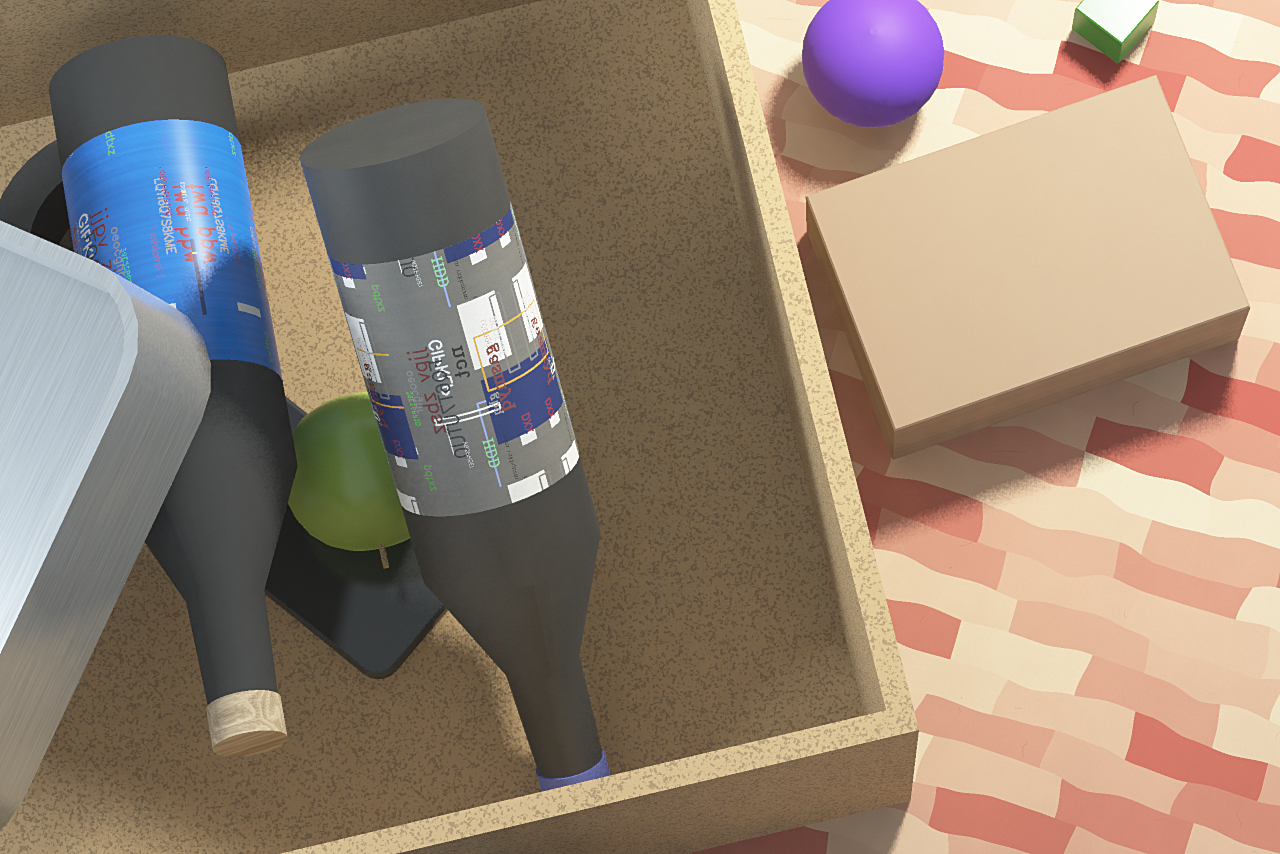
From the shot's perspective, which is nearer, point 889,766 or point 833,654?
point 889,766

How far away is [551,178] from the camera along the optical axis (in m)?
1.73

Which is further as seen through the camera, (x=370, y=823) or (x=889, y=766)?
(x=370, y=823)

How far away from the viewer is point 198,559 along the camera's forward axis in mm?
1554

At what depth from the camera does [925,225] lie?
5.452 ft

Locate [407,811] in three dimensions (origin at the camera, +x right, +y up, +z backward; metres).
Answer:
(-0.099, -0.164, -1.657)

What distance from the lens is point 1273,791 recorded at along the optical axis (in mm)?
1644

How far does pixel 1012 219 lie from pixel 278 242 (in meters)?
0.33

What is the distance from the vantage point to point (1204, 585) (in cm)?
166.8

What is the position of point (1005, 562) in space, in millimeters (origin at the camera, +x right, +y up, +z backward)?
(157, -58, -1674)

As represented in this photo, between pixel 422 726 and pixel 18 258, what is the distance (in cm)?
26.5

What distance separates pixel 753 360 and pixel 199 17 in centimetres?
28.2

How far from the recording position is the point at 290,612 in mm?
1674

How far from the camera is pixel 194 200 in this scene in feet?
5.24

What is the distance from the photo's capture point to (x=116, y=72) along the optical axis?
161.5 cm

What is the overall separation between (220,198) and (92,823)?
0.908 ft

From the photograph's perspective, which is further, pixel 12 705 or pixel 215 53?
pixel 215 53
